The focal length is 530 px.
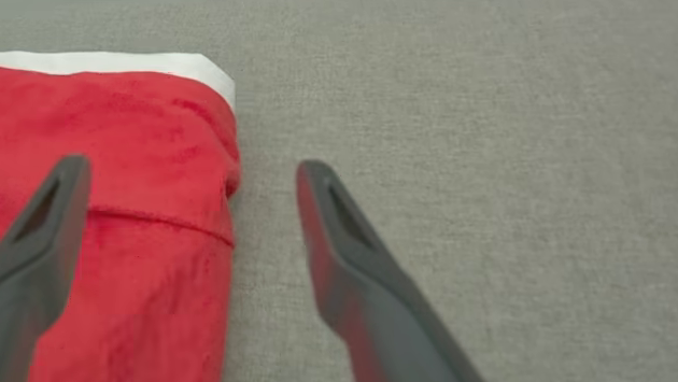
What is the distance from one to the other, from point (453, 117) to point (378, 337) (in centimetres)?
21.0

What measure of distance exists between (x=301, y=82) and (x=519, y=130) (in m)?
0.11

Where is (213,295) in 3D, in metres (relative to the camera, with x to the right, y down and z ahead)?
(-0.045, 0.038, 0.189)

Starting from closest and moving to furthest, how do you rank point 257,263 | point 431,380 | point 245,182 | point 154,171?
point 431,380 < point 154,171 < point 257,263 < point 245,182

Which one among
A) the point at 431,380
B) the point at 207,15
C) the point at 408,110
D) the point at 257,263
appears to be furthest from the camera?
the point at 207,15

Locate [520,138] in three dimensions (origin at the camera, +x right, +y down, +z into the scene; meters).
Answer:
(0.080, -0.025, 0.267)

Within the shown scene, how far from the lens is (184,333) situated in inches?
6.92

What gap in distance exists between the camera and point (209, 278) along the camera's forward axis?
0.19 meters

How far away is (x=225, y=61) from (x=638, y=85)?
8.15 inches

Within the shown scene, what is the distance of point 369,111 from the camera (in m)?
0.28

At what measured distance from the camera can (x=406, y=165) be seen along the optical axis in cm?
25.6

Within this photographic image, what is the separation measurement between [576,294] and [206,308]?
136mm

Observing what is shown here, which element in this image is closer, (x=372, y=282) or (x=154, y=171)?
(x=372, y=282)

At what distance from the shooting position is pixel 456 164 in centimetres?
25.8

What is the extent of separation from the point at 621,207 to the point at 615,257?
0.082 ft

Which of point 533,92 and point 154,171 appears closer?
point 154,171

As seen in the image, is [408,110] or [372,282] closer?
[372,282]

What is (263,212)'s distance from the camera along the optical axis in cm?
23.8

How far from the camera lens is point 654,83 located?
29.0 cm

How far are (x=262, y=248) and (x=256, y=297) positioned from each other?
2.2cm

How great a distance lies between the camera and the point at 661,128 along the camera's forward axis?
0.27 metres

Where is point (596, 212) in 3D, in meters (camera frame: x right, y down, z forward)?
(0.100, 0.008, 0.244)

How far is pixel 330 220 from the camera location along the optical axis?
0.310ft
